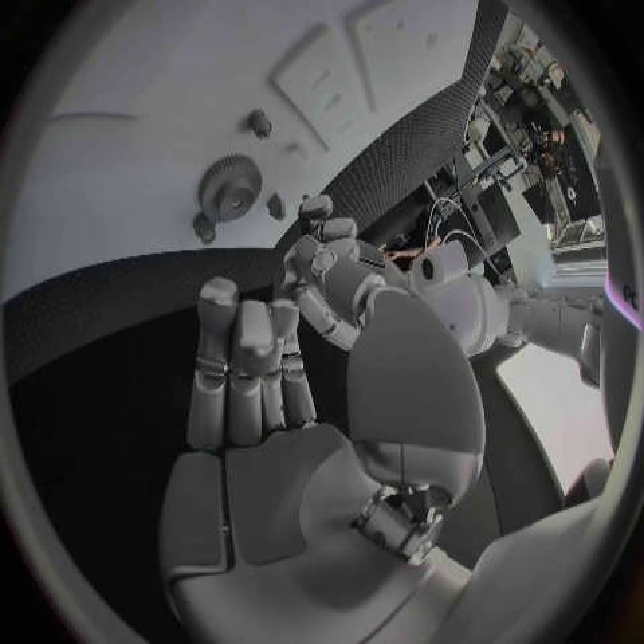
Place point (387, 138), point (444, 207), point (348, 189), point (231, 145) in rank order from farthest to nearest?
point (444, 207)
point (348, 189)
point (387, 138)
point (231, 145)

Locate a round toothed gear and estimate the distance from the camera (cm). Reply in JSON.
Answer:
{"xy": [228, 188], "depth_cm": 12.6}

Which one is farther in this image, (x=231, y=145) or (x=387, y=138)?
(x=387, y=138)

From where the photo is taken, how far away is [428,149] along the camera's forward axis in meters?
0.28

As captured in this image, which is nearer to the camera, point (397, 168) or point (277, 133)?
point (277, 133)

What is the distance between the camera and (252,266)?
0.33m

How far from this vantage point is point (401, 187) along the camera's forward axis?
1.367 ft

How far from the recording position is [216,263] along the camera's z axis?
24.3 centimetres

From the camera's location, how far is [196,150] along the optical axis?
9.2cm

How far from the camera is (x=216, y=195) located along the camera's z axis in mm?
127

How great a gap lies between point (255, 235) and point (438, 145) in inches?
16.96

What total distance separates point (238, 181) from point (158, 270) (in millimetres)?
132

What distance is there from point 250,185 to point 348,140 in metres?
0.13

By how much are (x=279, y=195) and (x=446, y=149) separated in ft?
1.50

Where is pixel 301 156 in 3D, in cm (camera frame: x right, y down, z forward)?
(-1.7, -14.4, 16.4)

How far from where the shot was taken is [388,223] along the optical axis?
3.808 ft

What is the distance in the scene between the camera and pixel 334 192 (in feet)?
0.91

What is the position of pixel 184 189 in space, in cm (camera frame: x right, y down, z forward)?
(-11.1, -8.8, 11.1)
